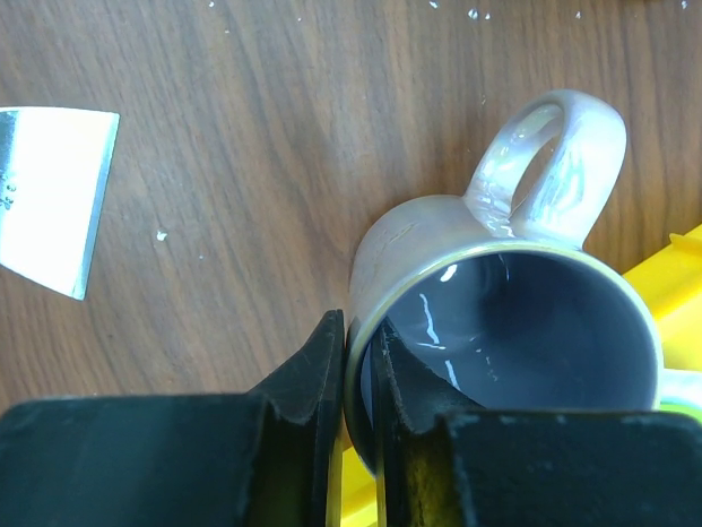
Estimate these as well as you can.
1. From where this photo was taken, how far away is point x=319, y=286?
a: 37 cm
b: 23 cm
b
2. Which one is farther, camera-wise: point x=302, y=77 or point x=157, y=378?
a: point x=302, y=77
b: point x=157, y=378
b
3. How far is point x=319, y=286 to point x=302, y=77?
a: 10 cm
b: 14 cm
a
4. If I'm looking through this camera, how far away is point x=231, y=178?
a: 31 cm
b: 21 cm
b
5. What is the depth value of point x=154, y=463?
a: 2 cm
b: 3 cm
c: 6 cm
b
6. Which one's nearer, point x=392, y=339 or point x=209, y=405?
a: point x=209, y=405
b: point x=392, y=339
a
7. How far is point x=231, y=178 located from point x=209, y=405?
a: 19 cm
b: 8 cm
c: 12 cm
a
